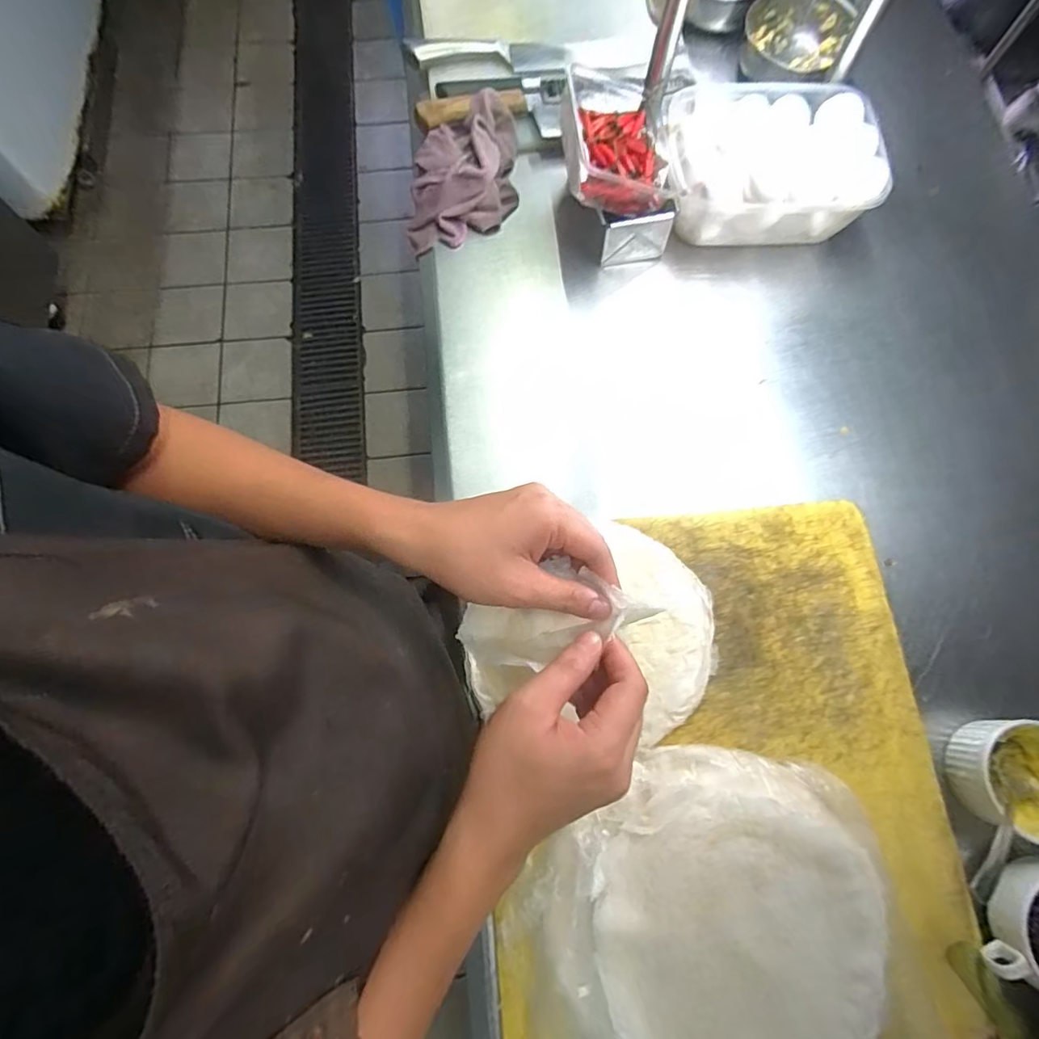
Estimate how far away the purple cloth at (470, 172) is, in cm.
65.3
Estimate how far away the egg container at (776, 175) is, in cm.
63.3
